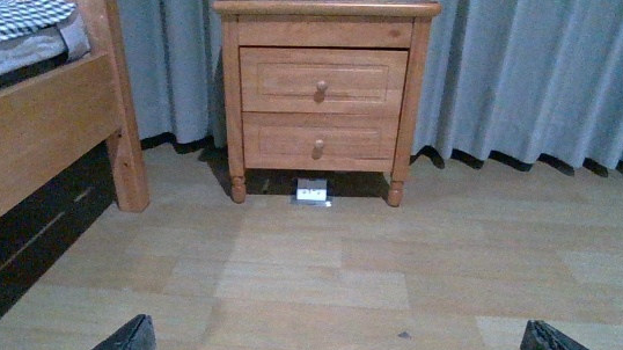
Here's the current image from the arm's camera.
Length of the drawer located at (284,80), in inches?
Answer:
14.7 in.
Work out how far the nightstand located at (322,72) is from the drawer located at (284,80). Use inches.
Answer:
3.6 in.
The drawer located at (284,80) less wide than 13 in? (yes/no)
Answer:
Yes.
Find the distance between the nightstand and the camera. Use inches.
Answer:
41.7 in.
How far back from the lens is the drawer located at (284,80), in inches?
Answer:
42.3 in.
